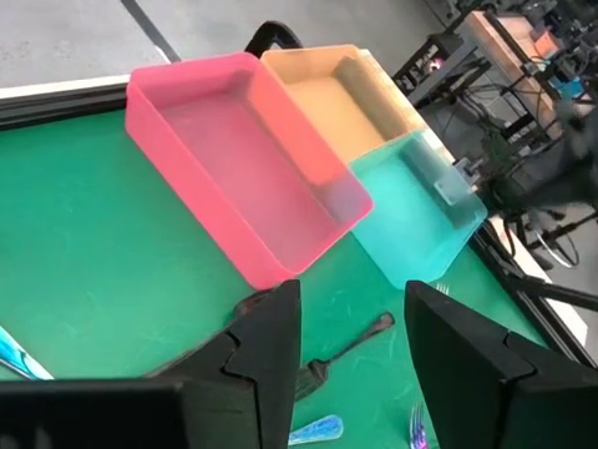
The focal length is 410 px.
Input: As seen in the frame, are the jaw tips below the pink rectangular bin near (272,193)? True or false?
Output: True.
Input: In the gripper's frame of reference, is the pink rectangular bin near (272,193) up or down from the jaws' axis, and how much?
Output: 76 mm down.
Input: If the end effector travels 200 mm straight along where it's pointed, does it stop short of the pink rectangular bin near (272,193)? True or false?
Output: True.
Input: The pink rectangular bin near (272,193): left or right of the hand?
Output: Left.
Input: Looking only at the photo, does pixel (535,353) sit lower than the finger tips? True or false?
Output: True.
